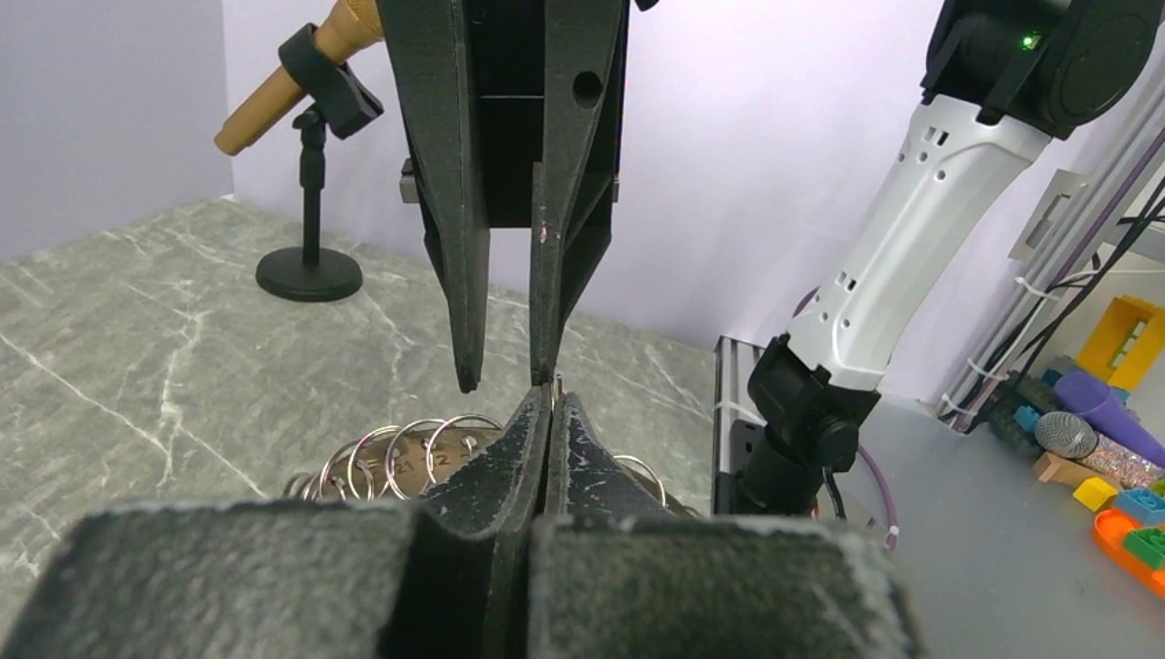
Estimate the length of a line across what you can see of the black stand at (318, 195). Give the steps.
Real size ~ 23.9 cm
Edge pixels: (307, 301), (332, 63)
Size in pixels = sqrt((332 - 307)**2 + (301 - 63)**2) = 239 px
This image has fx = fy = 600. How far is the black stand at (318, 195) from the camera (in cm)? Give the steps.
Distance = focal length * real size / size in pixels = 600 * 23.9 / 239 = 60.0 cm
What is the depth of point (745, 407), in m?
0.643
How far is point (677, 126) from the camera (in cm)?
67.8
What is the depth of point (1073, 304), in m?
0.637
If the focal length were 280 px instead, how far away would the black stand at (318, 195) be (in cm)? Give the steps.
Distance = focal length * real size / size in pixels = 280 * 23.9 / 239 = 28.0 cm
